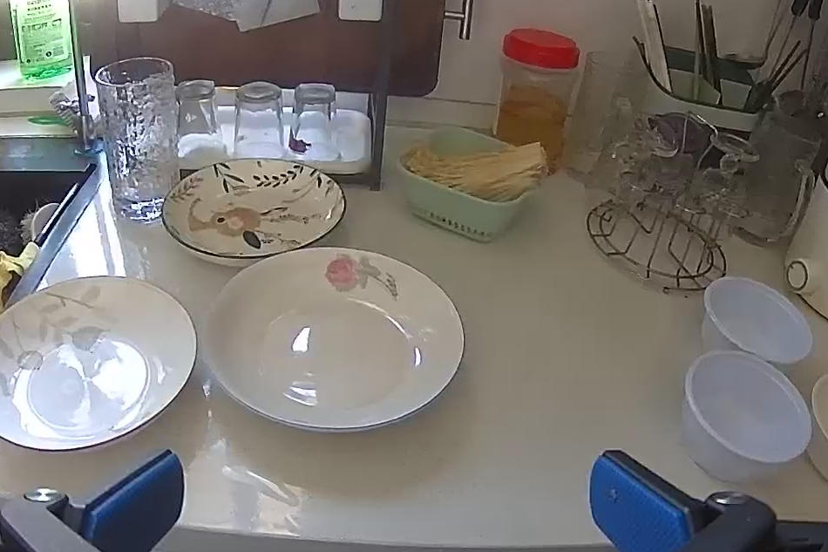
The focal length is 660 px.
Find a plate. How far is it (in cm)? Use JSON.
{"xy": [319, 337], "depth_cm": 52.6}
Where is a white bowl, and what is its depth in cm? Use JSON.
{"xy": [745, 420], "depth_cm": 48.3}
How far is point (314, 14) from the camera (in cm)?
61.4
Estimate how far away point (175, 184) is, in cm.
64.3
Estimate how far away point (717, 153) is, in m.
0.639
